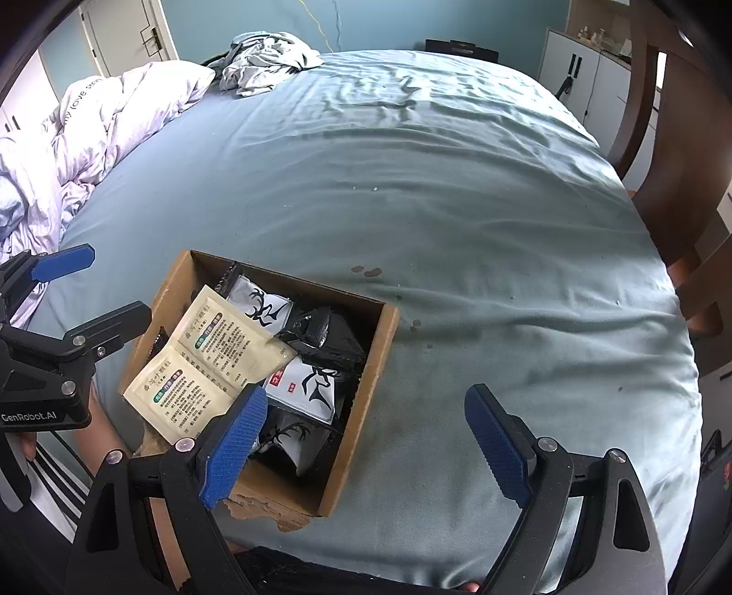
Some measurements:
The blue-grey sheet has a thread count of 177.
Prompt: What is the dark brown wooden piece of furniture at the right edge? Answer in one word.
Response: Chair

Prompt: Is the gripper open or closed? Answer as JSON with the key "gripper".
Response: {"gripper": "open"}

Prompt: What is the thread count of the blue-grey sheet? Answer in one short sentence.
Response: The blue-grey sheet has a thread count of 177.

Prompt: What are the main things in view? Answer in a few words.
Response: Cardboard box, packets, blue-grey sheet, quilt, chair, cabinets, gripper

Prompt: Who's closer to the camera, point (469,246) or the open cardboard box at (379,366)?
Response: The open cardboard box at (379,366)

